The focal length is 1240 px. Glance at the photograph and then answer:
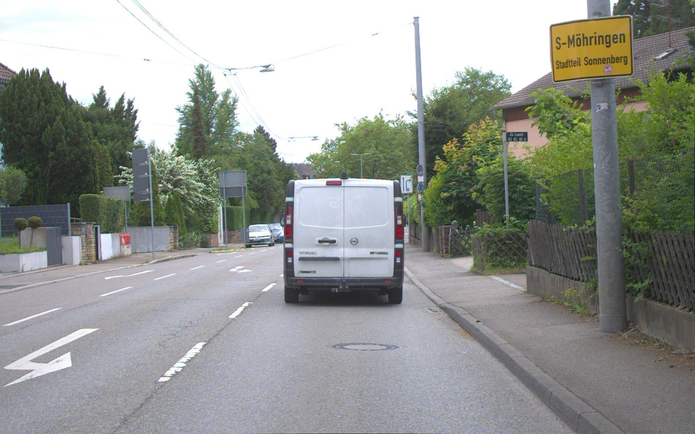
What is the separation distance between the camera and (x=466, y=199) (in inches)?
1588

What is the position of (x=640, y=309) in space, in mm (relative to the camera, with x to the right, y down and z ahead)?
(2987, 972, 12565)

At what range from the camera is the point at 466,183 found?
4025 cm

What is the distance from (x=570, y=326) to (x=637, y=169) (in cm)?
222

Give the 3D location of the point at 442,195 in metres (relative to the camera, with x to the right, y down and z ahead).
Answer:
(3.23, -0.56, 41.18)

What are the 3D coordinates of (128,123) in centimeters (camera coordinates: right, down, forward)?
(-1322, -543, 7576)

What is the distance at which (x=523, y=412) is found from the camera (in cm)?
910

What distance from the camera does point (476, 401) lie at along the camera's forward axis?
31.4 feet

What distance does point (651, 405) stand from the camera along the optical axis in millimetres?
8424

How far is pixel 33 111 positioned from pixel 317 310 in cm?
3240

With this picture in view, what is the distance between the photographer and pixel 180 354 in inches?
485

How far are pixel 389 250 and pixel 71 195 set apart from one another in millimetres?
32893

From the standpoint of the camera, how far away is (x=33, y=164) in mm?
48888

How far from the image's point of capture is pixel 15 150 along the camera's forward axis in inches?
1973

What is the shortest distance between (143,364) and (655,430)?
562 cm

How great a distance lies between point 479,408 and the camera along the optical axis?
9.11m

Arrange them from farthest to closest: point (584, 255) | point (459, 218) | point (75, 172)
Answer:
point (75, 172) > point (459, 218) > point (584, 255)

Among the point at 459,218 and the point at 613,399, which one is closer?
the point at 613,399

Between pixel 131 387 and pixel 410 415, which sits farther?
pixel 131 387

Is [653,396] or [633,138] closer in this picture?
[653,396]

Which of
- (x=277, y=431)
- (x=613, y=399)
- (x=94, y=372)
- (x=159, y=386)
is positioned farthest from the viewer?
(x=94, y=372)

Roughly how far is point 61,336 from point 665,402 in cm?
817

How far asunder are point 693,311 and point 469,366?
2.13m
